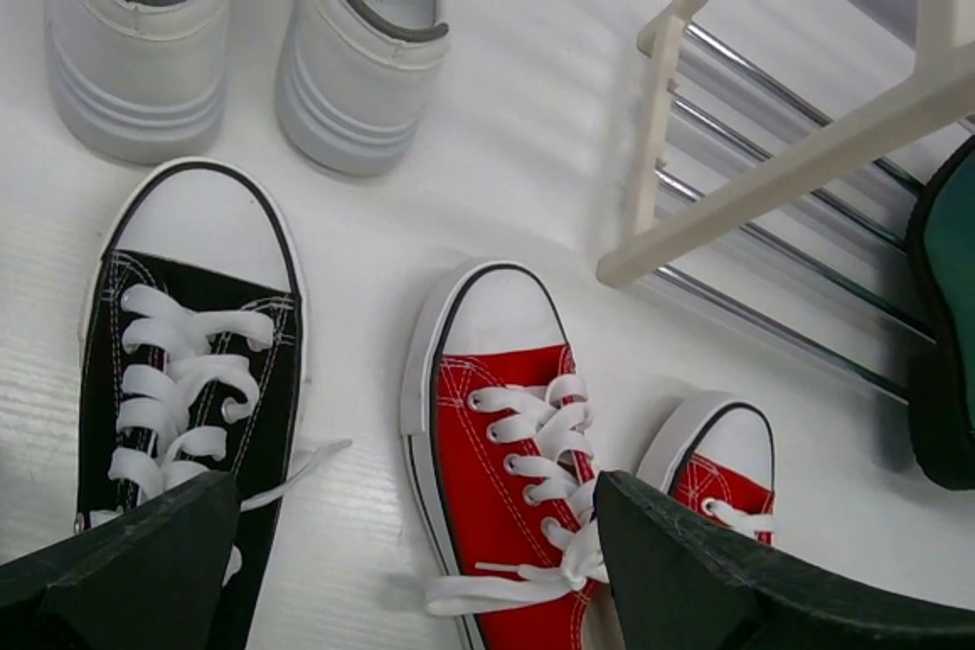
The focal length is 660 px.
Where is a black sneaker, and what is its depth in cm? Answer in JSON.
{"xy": [194, 335], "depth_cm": 23.6}
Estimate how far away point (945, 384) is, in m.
0.418
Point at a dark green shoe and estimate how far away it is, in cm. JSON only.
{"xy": [943, 218], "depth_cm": 45.1}
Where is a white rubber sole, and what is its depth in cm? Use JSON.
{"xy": [415, 430], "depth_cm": 30.6}
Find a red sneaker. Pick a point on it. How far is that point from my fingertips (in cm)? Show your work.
Where the fingertips would meet: pixel (414, 485), depth: about 14.9 cm
Red sneaker: pixel (711, 462), depth: about 34.6 cm
Forward = object depth - fingertip depth = 34.6 - 14.9 = 19.7 cm
Right of the fingertips: about 14.8 cm
Down from the fingertips: about 0.9 cm
Total distance = sqrt(forward^2 + right^2 + down^2) = sqrt(19.7^2 + 14.8^2 + 0.9^2) = 24.7 cm
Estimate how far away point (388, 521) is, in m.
0.312
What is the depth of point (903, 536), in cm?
46.8
